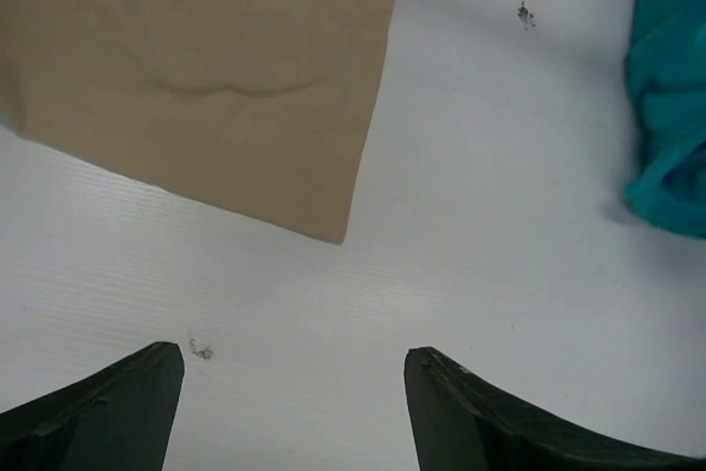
Operator: Forward distance along the gripper's axis, fingertips to the t-shirt at (672, 120)?
Robot: Approx. 251 mm.
Operator: Where does the t-shirt at (672, 120) sit laterally compared with the fingertips?
Robot: Right: 278 mm.
